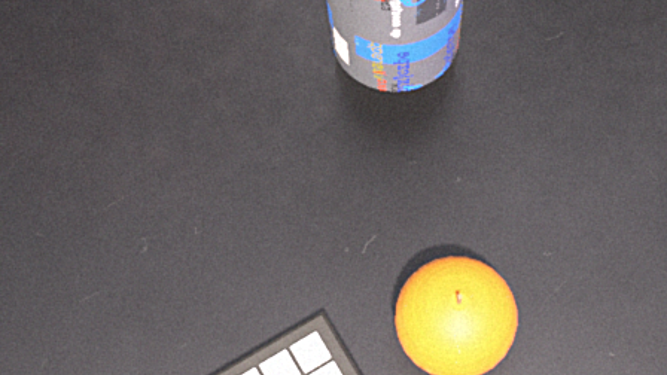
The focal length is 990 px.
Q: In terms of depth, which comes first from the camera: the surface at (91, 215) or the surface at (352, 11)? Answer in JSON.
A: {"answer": "surface at (352, 11)"}
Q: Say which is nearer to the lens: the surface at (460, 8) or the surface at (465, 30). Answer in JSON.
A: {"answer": "surface at (460, 8)"}
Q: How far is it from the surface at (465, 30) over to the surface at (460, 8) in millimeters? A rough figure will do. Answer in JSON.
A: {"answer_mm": 96}
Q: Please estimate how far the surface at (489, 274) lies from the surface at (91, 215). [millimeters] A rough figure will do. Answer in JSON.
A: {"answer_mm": 242}
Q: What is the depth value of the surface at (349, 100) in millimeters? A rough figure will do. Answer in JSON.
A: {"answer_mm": 614}
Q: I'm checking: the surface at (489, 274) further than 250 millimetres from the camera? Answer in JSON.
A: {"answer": true}
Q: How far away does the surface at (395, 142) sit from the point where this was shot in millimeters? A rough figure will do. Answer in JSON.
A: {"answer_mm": 603}
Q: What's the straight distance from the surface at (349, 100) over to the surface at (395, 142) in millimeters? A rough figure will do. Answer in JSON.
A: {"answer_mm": 40}
